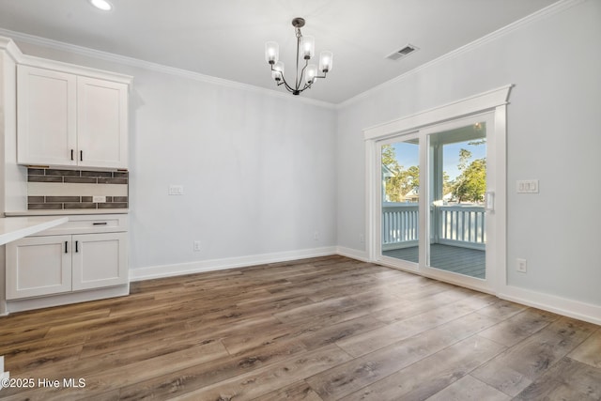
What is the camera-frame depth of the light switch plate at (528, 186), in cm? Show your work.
Opposite edges: (516, 186), (539, 186)
Actual size across the line of sight ≈ 22.0 cm
Size in the image = 539 − 516 = 23 px
Focal length ≈ 270 px
Distance from the camera = focal length × actual size / size in the image = 270 × 22.0 / 23 = 258.3 cm
